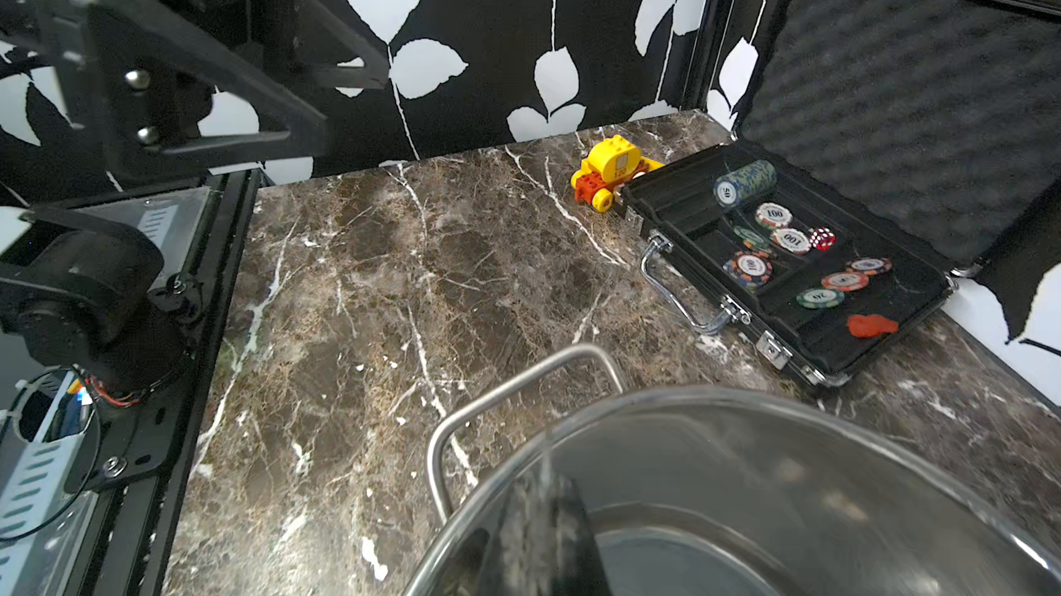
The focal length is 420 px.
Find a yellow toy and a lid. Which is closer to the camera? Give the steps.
Yellow toy: at (614, 164), depth ≈ 51.5 cm
Lid: at (935, 95), depth ≈ 38.8 cm
Comparison: 38.8 < 51.5
Closer: lid
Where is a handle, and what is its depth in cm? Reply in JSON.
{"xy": [660, 244], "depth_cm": 45.6}
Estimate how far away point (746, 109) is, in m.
0.556
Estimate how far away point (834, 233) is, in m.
0.475
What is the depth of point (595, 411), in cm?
18.6
